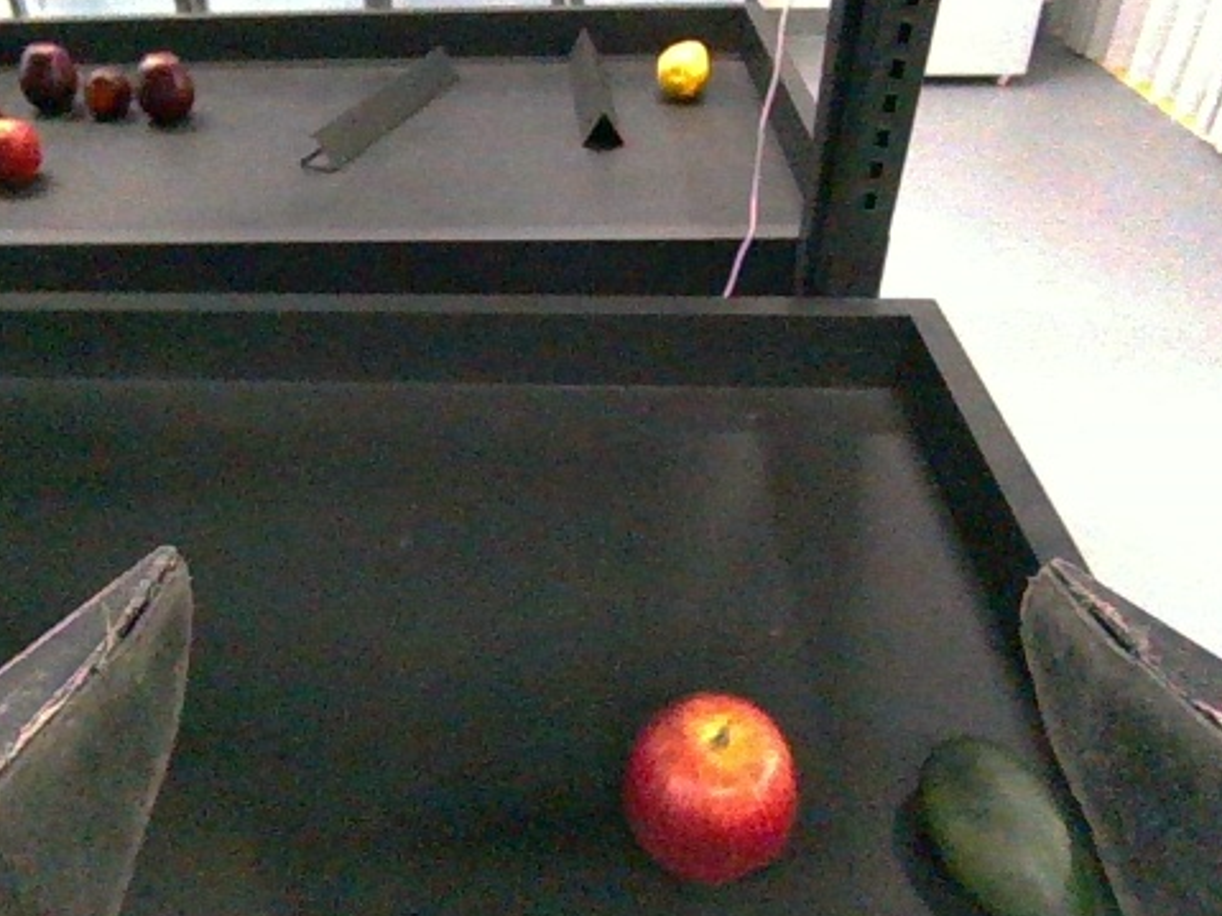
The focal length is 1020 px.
After mirroring the image left-to-right, would the red apple sit to the right or left of the green fruit at 1006,845? Return JSON.

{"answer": "right"}

Dragging the green fruit at 1006,845 to the left in the image: away from the centre or toward the centre? Return JSON.

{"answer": "toward the centre"}

